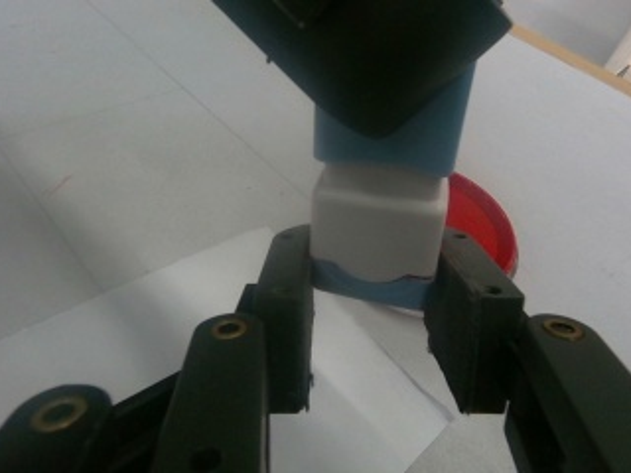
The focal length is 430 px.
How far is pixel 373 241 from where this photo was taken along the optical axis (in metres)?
0.08

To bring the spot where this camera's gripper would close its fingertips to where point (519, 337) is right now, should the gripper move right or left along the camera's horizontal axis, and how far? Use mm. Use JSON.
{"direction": "right", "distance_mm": 21}

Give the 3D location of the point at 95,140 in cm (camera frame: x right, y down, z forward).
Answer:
(-10.0, -4.3, 19.7)

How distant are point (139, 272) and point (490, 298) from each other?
127 mm

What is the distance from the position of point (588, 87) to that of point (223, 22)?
27.9cm

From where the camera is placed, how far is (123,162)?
192 millimetres

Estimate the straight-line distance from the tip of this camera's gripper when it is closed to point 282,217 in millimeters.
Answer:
79

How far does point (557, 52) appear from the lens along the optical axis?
1.297ft

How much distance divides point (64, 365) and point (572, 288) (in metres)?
0.20

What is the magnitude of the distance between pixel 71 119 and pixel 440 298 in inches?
7.72

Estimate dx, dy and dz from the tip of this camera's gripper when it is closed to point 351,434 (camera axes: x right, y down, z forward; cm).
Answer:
(-0.2, 5.5, 1.9)

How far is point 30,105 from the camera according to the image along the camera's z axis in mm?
206

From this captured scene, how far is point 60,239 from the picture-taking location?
6.30 inches

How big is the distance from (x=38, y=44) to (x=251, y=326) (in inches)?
9.96

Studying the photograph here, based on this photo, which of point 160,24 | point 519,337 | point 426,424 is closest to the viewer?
point 519,337

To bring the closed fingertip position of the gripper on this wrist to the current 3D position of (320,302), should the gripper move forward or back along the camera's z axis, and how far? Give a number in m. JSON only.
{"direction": "forward", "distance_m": 0.048}

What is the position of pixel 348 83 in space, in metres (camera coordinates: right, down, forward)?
(0.005, -0.025, 0.068)

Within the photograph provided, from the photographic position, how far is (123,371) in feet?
0.43

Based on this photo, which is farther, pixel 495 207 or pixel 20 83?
pixel 20 83

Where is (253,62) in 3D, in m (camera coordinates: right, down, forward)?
(-0.038, -0.108, 0.267)

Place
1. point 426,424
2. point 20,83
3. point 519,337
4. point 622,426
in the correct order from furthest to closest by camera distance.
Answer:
point 20,83, point 426,424, point 519,337, point 622,426

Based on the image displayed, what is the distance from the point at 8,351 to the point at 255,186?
0.11 meters

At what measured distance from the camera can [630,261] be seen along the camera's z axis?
0.669ft

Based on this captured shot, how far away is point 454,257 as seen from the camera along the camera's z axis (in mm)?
84

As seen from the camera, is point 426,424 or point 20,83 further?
point 20,83

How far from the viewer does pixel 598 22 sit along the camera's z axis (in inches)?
52.96
